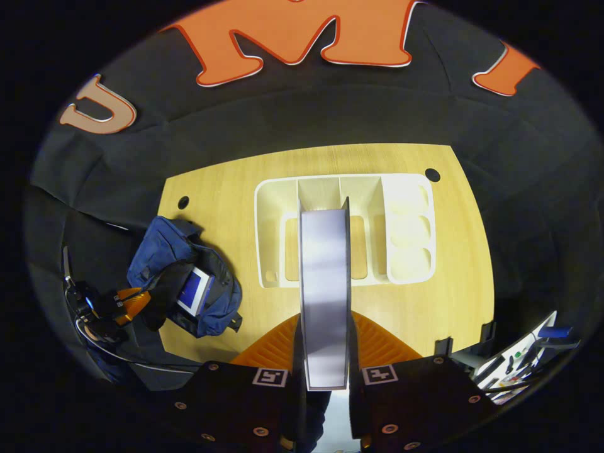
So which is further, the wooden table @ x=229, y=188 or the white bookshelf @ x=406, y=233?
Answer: wooden table
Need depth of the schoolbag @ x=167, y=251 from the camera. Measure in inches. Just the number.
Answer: 19.5
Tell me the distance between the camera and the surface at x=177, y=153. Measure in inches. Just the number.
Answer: 20.0
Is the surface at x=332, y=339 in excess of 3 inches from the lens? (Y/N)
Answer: Y.
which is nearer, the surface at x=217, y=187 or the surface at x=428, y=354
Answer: surface at x=428, y=354
